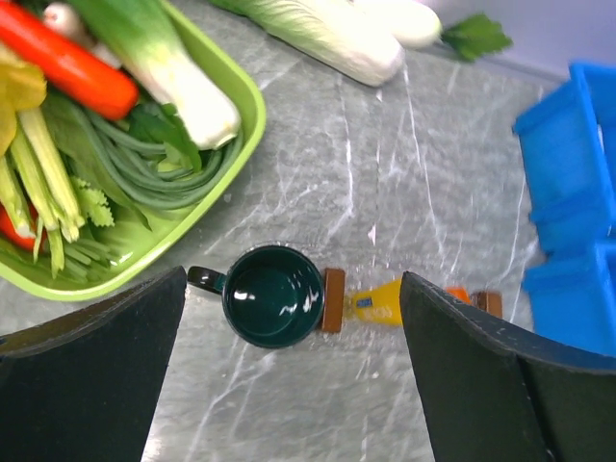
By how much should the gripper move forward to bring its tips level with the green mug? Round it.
approx. 0.13 m
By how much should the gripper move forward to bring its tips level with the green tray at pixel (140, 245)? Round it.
approx. 0.15 m
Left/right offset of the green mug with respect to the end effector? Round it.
left by 0.03 m
